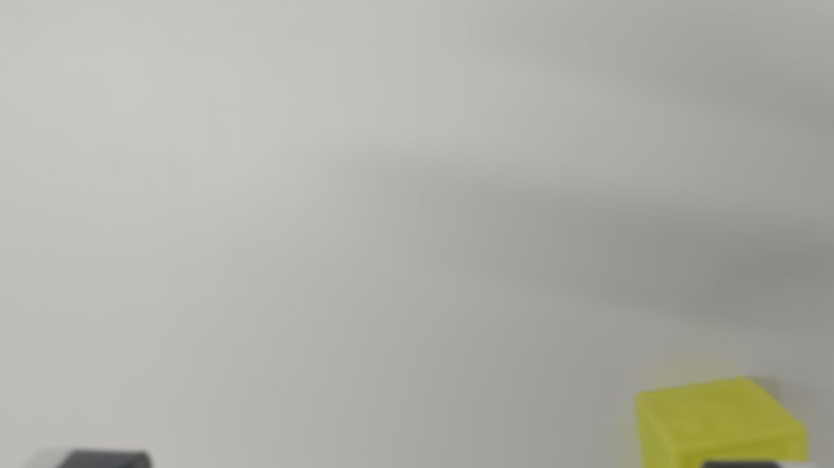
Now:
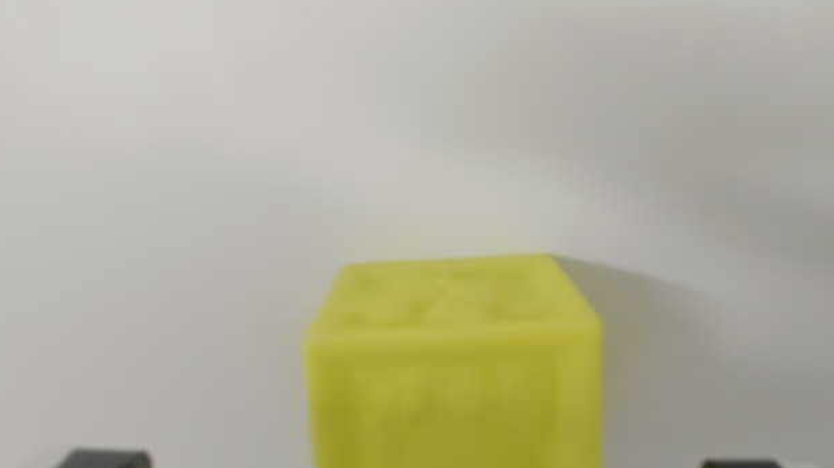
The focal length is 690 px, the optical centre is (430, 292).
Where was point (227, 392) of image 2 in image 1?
[579, 459]
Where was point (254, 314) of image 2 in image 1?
[594, 417]
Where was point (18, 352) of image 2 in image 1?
[470, 450]
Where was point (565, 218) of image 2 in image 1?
[758, 352]
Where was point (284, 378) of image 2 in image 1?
[610, 448]
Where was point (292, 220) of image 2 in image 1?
[614, 368]
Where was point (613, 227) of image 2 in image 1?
[783, 353]
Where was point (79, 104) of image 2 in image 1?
[509, 326]
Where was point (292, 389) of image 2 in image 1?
[614, 454]
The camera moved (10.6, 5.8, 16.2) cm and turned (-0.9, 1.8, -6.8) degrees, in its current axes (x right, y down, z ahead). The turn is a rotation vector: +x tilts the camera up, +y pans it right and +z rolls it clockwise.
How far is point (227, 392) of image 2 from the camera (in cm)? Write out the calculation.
Match in image 1: (579, 459)
Lens distortion: small
With the camera's turn undone = (579, 459) rotated by (0.9, -1.8, 6.8) degrees = (536, 462)
Disparity in x = 536 - 227 = 309 px
Pixels from centre = 536 - 430 = 106 px
Depth = (focal length * move right - pixels from centre * move ahead) / disparity = (690 * 10.6 - 106 * 16.2) / 309 = (7314 - 1717.2) / 309 = 5596.8 / 309 = 18.1 cm
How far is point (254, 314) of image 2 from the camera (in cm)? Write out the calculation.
Match in image 1: (594, 417)
Lens distortion: small
With the camera's turn undone = (594, 417) rotated by (0.9, -1.8, 6.8) degrees = (556, 422)
Disparity in x = 556 - 254 = 302 px
Pixels from centre = 556 - 430 = 126 px
Depth = (focal length * move right - pixels from centre * move ahead) / disparity = (690 * 10.6 - 126 * 16.2) / 302 = (7314 - 2041.2) / 302 = 5272.8 / 302 = 17.5 cm
